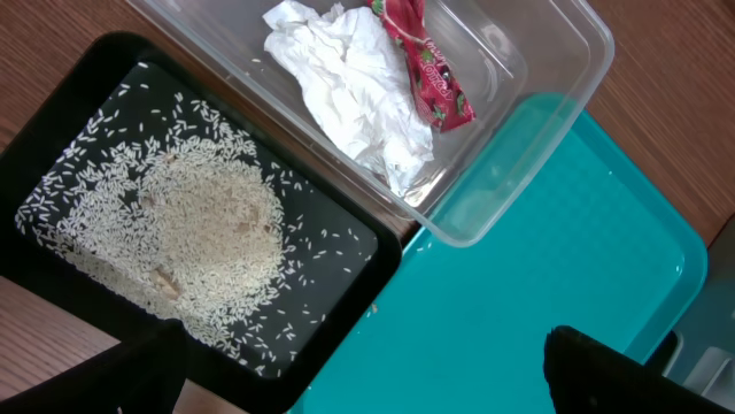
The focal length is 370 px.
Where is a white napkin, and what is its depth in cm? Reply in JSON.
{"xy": [335, 51], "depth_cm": 28.5}
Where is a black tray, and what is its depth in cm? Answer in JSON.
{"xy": [264, 395], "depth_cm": 33.0}
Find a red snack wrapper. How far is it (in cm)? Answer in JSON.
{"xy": [445, 109], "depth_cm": 29.1}
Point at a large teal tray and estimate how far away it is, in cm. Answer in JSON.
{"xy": [588, 262], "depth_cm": 39.3}
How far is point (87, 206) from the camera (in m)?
0.290
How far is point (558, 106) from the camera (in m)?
0.266
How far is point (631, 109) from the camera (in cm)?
38.8
